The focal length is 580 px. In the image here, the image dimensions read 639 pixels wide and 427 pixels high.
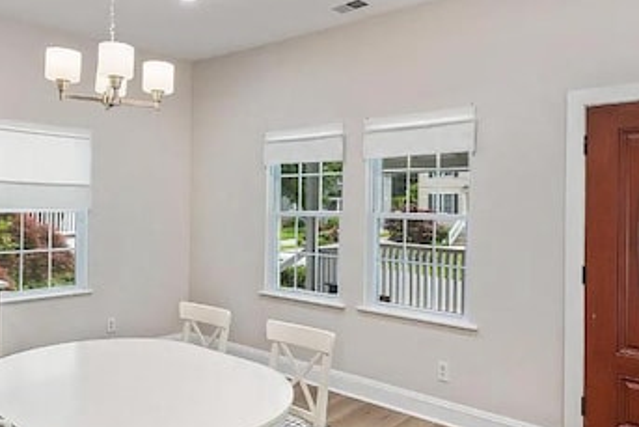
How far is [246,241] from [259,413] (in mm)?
3277

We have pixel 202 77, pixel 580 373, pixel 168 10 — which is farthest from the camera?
pixel 202 77

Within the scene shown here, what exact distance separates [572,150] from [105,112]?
3.69 metres

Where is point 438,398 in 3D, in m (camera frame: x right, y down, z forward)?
(0.80, 1.27, 4.10)

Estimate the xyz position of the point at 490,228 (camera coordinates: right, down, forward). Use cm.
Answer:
(109, 10, 388)

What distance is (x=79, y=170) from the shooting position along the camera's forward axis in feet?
15.8

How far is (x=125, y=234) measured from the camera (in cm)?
520

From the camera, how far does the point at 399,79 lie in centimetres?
431

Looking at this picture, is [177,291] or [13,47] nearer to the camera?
[13,47]

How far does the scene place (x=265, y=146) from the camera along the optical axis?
17.0 feet

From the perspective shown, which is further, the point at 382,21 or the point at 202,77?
the point at 202,77

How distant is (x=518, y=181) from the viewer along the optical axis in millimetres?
3768

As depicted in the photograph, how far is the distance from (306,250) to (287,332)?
2159 millimetres

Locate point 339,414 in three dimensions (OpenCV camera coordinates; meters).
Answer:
(0.13, 1.42, 4.16)

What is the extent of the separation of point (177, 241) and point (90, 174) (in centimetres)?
115

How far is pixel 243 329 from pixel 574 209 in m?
3.05

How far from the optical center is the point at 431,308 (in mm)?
4288

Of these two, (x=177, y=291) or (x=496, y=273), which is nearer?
(x=496, y=273)

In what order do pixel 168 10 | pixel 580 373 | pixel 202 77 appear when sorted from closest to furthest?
pixel 580 373 < pixel 168 10 < pixel 202 77

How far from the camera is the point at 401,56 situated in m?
4.29

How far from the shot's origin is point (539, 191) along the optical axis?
3684mm

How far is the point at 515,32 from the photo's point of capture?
12.4ft

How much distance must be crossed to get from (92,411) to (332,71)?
3376 millimetres
